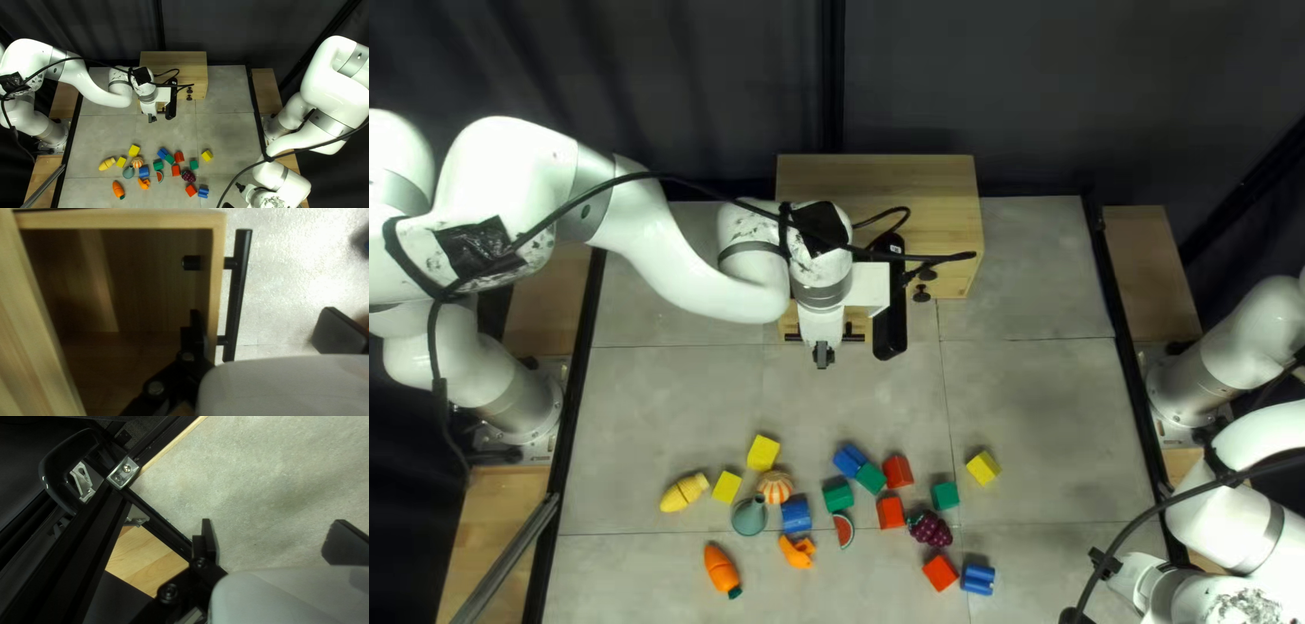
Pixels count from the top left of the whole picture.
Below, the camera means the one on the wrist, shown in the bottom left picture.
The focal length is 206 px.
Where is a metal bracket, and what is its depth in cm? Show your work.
Position in the image: (123, 472)
Edge pixels: (113, 485), (134, 461)
Span in pixels = √((134 - 113)² + (485 - 461)²) = 32 px
Real span ≈ 3.5 cm
Distance = focal length × real span / span in pixels = 206 × 3.5 / 32 = 22.5 cm
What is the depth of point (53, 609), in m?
0.122
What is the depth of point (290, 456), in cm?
22.3
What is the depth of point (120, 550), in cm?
32.1
